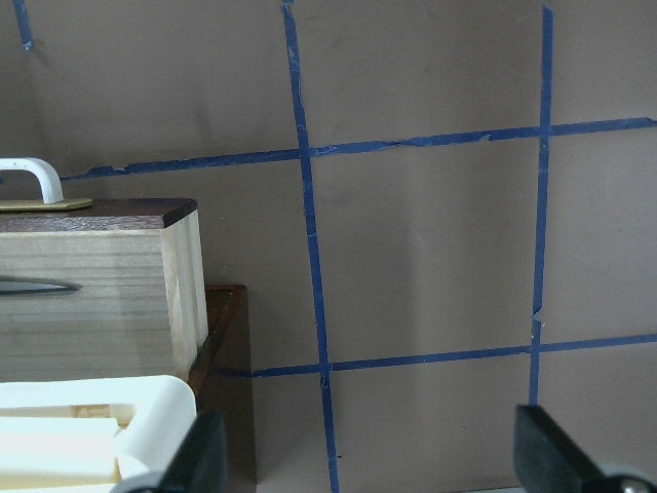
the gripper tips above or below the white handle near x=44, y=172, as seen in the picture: below
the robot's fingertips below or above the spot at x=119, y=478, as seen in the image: above
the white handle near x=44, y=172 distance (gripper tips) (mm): 279
